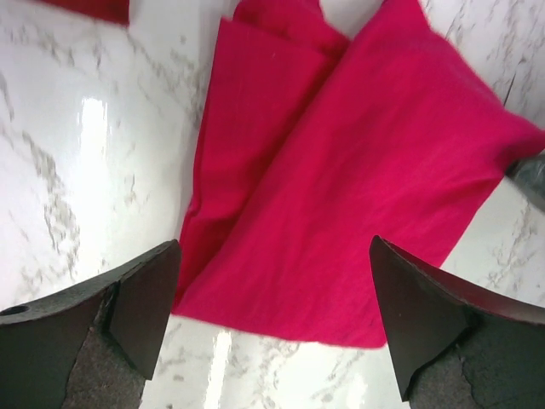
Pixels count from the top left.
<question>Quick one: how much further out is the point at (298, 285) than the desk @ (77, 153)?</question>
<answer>4.7 cm</answer>
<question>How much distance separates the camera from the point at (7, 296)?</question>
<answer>21.4 cm</answer>
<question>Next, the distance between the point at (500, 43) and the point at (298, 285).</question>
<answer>24.4 cm</answer>
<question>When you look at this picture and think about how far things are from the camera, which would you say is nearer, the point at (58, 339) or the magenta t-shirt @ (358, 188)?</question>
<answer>the point at (58, 339)</answer>
